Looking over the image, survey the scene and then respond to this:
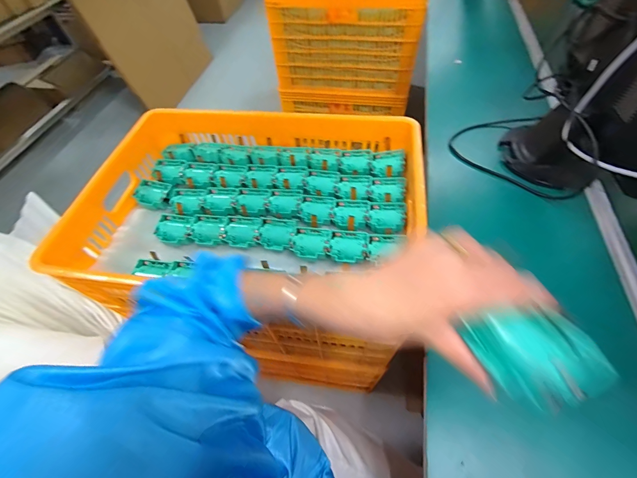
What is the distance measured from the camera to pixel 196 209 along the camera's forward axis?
65.7 centimetres

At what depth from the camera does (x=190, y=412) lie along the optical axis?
0.747 feet

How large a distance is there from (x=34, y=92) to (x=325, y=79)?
208.2cm

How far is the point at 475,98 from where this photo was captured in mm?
1157

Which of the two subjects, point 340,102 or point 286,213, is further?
point 340,102

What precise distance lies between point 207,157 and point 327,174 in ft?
1.007

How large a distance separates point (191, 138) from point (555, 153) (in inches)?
33.04

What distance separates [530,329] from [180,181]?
0.727 meters

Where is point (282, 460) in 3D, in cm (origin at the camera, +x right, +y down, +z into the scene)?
(-5.5, 33.2, 44.3)

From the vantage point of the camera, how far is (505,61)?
1.085 meters

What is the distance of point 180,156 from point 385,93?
1076 mm

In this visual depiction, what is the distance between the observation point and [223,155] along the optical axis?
0.731 metres

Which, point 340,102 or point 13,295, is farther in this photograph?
point 340,102

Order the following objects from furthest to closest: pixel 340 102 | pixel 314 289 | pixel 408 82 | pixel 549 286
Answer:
pixel 340 102 → pixel 408 82 → pixel 549 286 → pixel 314 289

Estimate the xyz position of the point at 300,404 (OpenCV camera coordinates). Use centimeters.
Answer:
(-3.6, 34.0, 60.7)

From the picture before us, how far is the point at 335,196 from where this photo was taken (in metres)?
0.660

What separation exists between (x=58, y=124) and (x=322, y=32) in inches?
81.44

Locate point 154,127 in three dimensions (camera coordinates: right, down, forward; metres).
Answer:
(-0.402, -0.275, 0.726)

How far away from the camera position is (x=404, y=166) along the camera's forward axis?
0.664 metres

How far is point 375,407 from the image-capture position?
94.4 centimetres

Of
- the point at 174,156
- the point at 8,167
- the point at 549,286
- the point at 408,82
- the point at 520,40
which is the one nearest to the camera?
the point at 549,286

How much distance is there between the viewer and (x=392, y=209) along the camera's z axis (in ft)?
1.965

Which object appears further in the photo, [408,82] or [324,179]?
[408,82]
